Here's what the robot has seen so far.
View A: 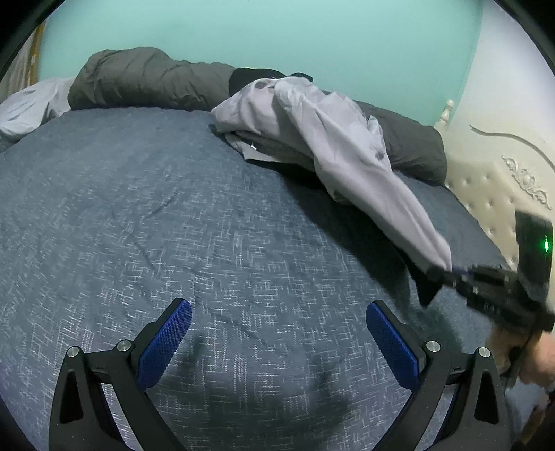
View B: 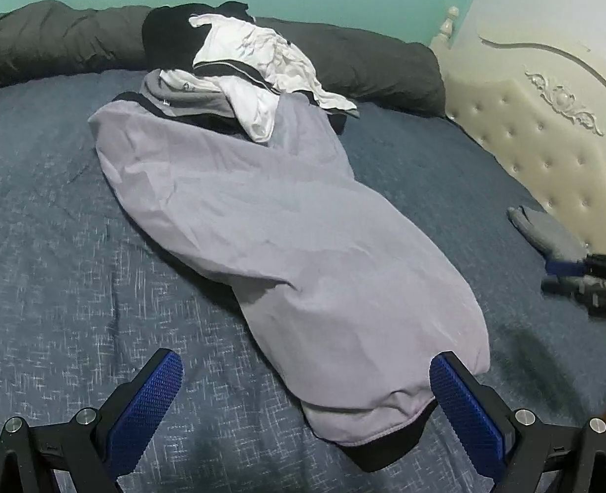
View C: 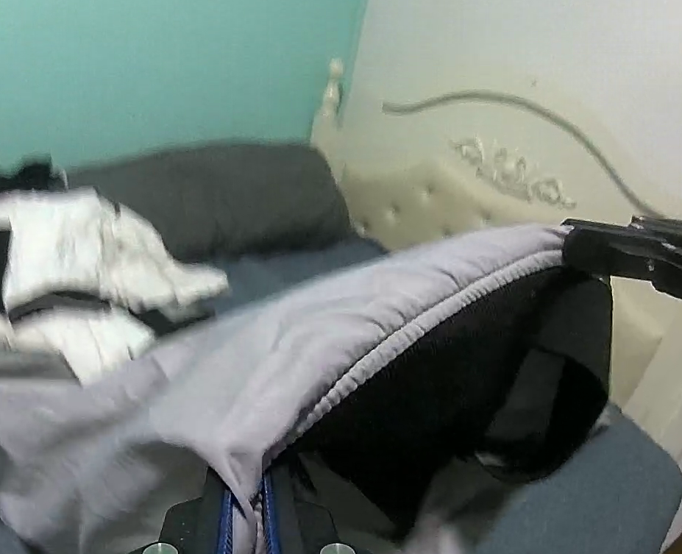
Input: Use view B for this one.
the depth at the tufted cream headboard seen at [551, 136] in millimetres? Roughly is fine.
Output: 731 mm.
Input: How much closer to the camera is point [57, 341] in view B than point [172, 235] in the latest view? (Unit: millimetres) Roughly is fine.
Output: 824 mm.
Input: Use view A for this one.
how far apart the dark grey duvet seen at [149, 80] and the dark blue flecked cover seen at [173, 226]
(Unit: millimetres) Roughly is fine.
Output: 630 mm.
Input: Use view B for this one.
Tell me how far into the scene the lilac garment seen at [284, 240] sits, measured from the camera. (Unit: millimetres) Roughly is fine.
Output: 266 mm.
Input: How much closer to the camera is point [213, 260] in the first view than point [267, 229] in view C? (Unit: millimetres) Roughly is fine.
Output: 950 mm.
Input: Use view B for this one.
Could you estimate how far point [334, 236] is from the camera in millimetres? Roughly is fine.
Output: 280 mm.
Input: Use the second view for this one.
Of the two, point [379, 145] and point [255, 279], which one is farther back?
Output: Point [379, 145].
